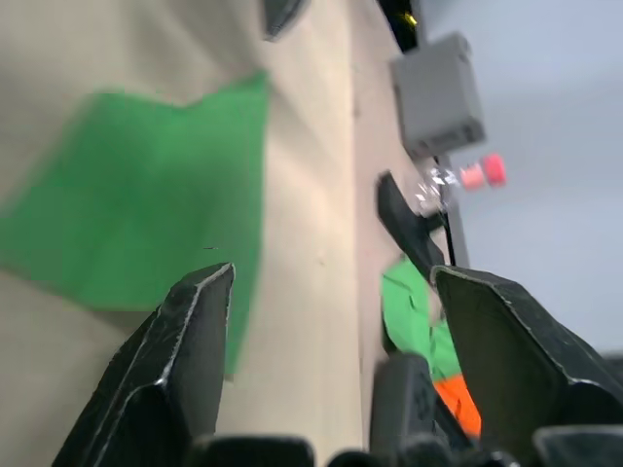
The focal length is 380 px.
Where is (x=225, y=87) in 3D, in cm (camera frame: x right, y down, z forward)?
(-4.6, -7.6, 20.1)

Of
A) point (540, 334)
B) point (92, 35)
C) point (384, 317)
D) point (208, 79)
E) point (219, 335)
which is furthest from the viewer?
point (384, 317)

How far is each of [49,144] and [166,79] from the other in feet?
0.224

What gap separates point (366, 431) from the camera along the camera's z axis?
0.806 ft

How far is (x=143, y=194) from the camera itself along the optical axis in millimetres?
139

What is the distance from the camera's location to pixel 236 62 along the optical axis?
0.217 metres

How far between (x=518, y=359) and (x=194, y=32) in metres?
0.206

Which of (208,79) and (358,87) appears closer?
(208,79)

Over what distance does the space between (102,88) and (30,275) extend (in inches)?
2.97

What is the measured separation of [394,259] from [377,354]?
116 millimetres

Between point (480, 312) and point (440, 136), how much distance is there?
1.511 ft

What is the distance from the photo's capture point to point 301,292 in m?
0.219

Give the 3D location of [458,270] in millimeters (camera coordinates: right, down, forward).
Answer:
(37, 10, 95)

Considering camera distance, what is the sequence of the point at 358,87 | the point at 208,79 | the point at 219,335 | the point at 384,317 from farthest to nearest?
the point at 358,87 > the point at 384,317 > the point at 208,79 > the point at 219,335

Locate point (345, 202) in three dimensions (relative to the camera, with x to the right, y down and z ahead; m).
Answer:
(0.027, -0.023, 0.311)

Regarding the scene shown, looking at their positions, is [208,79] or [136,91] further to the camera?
[208,79]

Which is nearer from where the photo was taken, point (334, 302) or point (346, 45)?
point (334, 302)

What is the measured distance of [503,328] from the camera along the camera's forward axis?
0.070 metres

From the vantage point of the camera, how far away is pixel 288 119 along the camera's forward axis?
0.841 ft

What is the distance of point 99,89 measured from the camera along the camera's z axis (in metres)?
0.140

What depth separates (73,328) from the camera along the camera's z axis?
0.110 m

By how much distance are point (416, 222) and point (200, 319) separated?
1.321ft

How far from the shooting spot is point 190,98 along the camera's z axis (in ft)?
0.580
